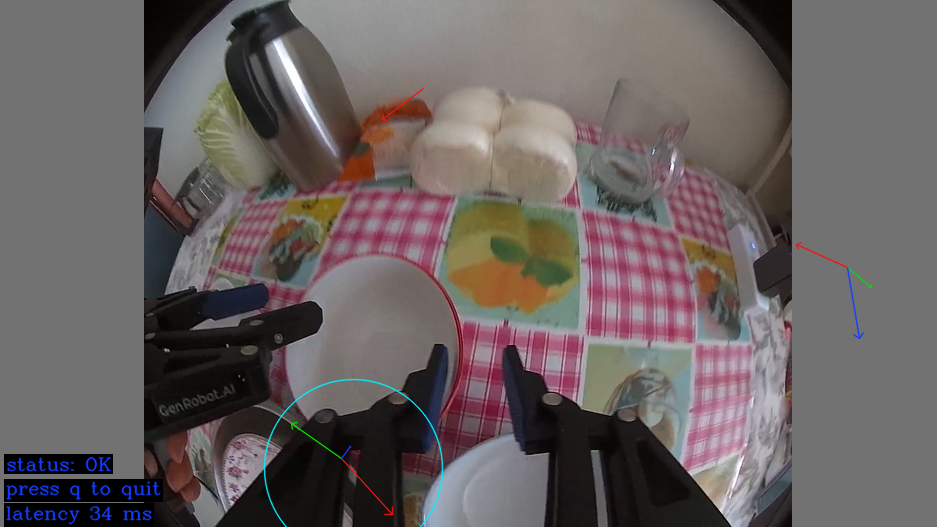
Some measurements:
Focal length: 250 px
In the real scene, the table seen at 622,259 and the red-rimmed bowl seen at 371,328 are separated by 22.2 centimetres, point to point.
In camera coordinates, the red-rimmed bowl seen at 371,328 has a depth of 18.5 centimetres.
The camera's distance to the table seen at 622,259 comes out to 19.2 centimetres.
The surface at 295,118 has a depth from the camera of 17.0 centimetres.
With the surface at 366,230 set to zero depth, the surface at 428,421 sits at -15.1 centimetres.
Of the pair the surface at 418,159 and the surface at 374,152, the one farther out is the surface at 374,152.
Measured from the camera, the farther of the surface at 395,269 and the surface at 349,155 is the surface at 349,155.
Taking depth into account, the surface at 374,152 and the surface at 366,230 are 8.6 centimetres apart.
